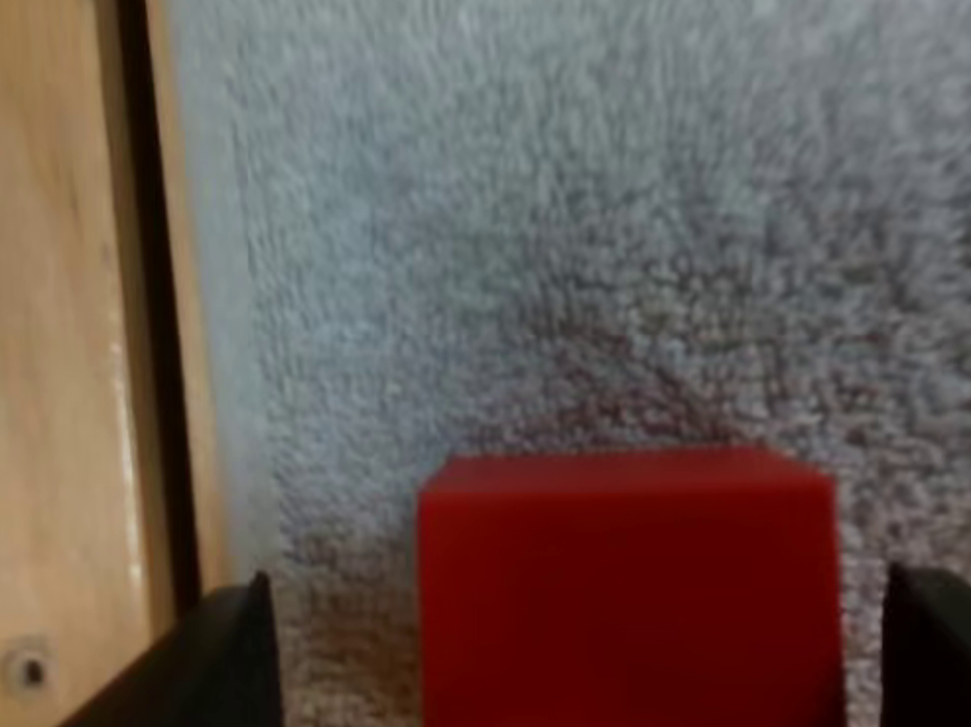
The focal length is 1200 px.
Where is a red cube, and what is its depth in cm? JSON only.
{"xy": [629, 590], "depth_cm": 10.9}
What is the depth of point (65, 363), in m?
0.153
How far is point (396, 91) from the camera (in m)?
0.152
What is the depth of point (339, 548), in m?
0.150
